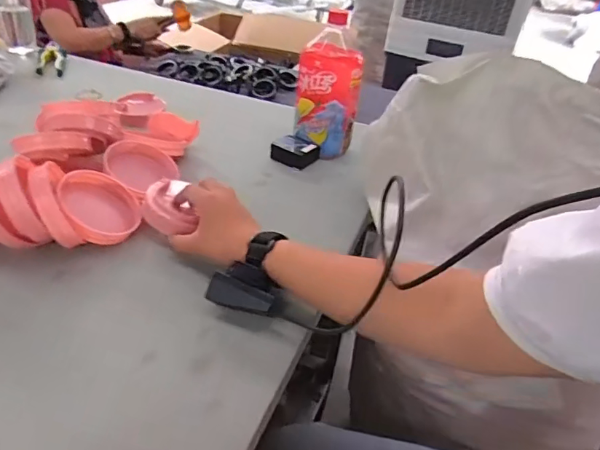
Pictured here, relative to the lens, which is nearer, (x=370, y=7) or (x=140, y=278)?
(x=140, y=278)

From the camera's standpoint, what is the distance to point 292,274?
0.476 m

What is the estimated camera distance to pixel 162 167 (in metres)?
0.689

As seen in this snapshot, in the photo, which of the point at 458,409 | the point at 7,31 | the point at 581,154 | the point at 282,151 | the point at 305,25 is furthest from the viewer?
the point at 305,25

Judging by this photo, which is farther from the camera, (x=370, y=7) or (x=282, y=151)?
(x=370, y=7)

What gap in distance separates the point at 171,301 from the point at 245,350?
0.087m

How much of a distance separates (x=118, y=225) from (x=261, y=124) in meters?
0.486

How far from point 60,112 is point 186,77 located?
37.98 inches

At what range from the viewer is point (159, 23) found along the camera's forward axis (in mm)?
1542

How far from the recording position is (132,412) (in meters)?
0.387

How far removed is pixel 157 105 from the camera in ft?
2.843

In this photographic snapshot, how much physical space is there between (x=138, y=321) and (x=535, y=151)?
431 mm

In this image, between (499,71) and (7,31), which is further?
(7,31)

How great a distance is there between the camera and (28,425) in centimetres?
36.3

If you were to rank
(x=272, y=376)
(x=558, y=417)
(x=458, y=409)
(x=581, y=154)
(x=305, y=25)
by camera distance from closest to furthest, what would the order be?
(x=272, y=376) < (x=581, y=154) < (x=558, y=417) < (x=458, y=409) < (x=305, y=25)

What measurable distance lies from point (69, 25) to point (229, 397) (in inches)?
58.26

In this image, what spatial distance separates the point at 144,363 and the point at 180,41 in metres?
2.075

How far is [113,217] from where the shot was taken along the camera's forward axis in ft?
1.872

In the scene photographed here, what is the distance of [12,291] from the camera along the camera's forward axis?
1.525 feet

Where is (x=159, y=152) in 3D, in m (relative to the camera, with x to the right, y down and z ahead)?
(-0.199, -0.102, 0.677)

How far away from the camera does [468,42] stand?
2.138 m

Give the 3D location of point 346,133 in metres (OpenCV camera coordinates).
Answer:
(0.076, -0.150, 0.795)

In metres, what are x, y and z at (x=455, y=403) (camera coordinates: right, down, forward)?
(0.190, 0.218, 0.602)
